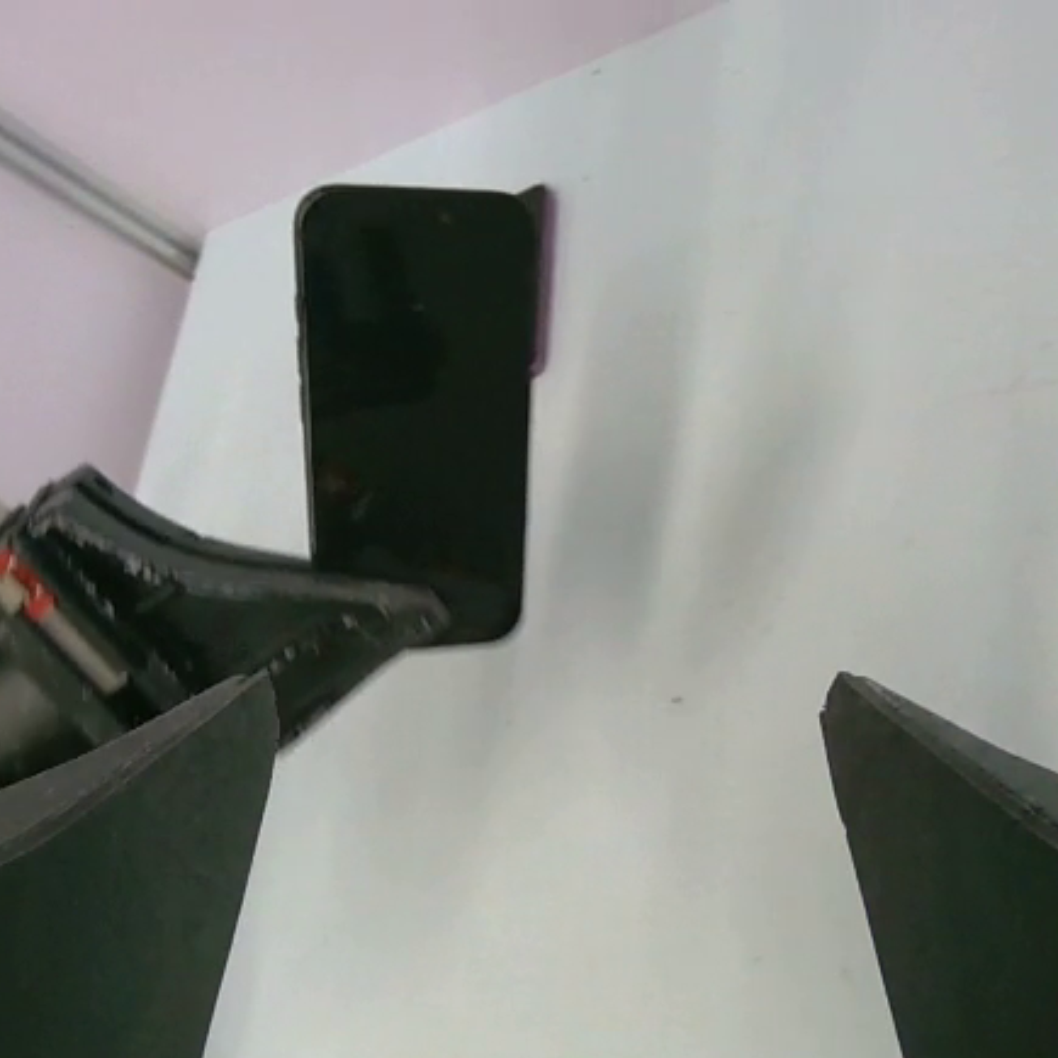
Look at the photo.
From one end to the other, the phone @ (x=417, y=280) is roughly 12.0 centimeters.
